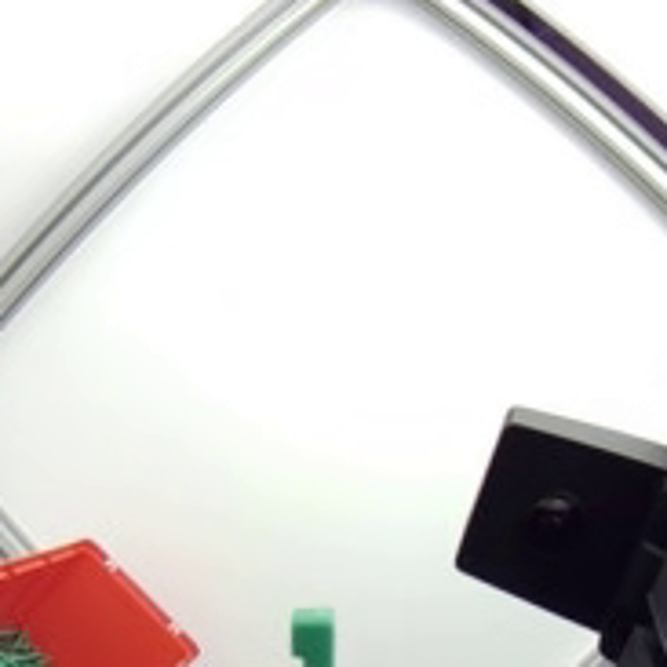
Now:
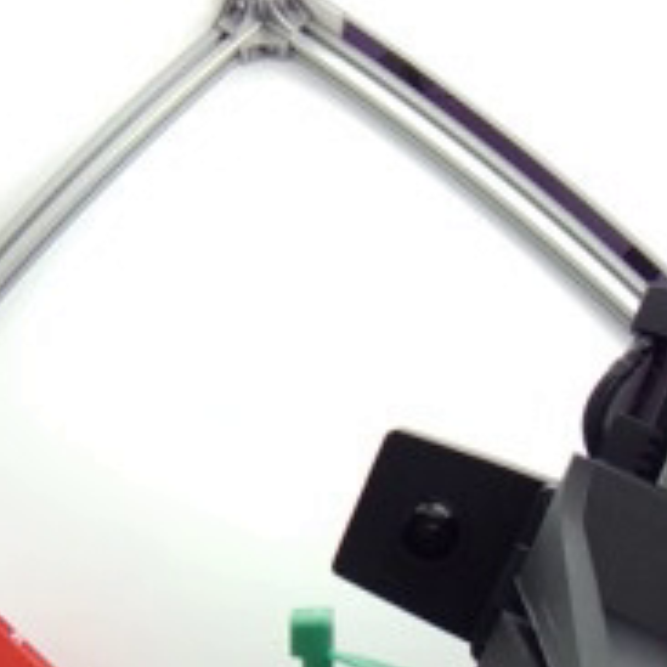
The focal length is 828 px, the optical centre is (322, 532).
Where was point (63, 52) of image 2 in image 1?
out of view
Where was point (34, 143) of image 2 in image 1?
[137, 68]
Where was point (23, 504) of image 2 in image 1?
[117, 431]
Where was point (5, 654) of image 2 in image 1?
[99, 581]
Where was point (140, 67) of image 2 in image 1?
out of view
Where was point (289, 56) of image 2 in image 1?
out of view
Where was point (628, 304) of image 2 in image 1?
out of view
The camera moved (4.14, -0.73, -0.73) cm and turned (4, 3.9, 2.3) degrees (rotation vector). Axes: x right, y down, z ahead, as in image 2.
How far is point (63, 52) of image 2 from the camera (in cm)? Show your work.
Match in image 1: out of view, so can't triangulate
Depth by eye: about 65.6 cm
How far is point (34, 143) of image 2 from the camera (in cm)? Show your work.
Match in image 1: (137, 68)
Lens distortion: too large to triangulate
Depth by eye: about 73.4 cm
